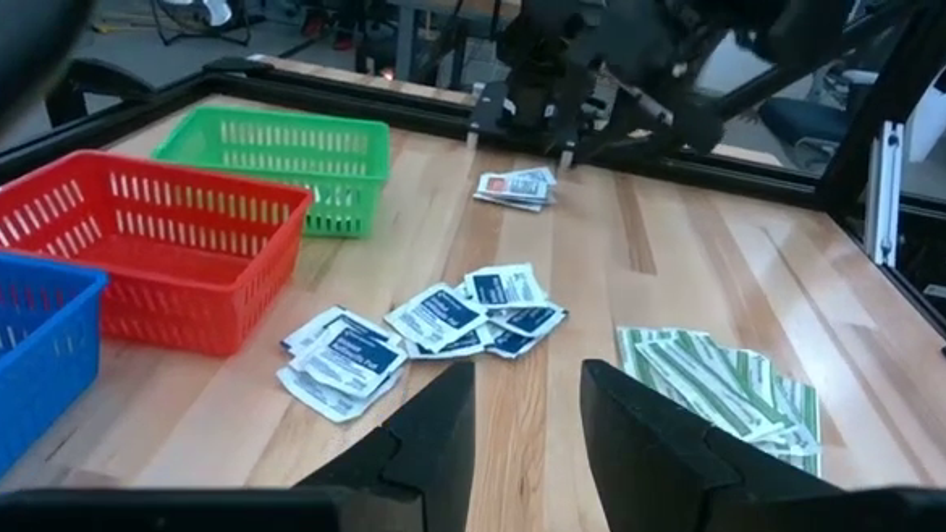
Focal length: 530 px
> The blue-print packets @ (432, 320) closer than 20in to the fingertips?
yes
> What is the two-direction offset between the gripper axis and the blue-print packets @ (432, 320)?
1.7in to the left, 2.8in down
